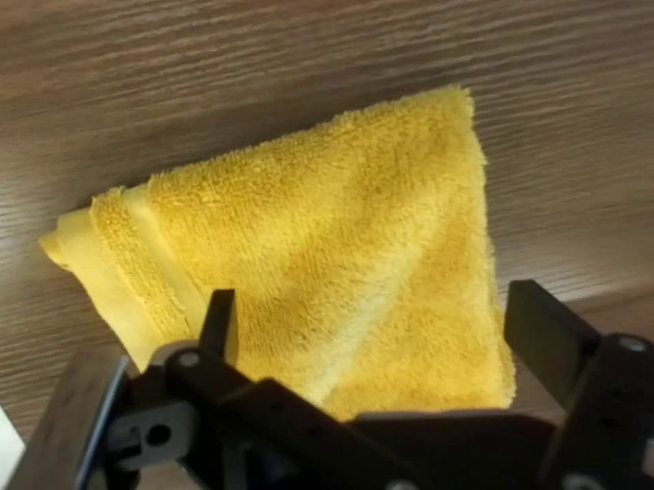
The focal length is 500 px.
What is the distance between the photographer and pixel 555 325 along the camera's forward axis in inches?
5.19

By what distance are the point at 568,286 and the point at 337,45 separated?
0.153 m

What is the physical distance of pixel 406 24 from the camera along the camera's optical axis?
0.182m

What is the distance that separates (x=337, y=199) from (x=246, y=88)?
5.4 centimetres

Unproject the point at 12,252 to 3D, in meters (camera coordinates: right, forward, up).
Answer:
(-0.136, 0.208, -0.003)

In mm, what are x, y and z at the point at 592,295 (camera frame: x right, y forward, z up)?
(124, 242, -24)

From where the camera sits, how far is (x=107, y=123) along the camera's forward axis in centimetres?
18.7

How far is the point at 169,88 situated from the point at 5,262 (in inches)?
4.28

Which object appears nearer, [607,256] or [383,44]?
[383,44]

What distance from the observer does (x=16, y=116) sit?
0.183 meters

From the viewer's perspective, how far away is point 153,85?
183mm

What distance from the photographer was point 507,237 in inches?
8.91

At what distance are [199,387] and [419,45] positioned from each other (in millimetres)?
146

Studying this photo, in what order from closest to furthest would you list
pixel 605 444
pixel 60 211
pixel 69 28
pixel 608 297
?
pixel 605 444
pixel 69 28
pixel 60 211
pixel 608 297

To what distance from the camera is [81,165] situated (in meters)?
0.193

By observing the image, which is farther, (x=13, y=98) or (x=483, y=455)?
(x=13, y=98)

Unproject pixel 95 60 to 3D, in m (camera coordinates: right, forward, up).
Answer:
(-0.084, 0.177, 0.067)

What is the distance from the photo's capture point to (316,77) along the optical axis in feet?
0.615

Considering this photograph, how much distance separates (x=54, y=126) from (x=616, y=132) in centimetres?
22.0

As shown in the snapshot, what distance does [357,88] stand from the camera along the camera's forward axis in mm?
191

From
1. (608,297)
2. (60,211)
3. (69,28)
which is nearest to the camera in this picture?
(69,28)

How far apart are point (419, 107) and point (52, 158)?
0.143 m

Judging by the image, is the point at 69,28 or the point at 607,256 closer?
the point at 69,28
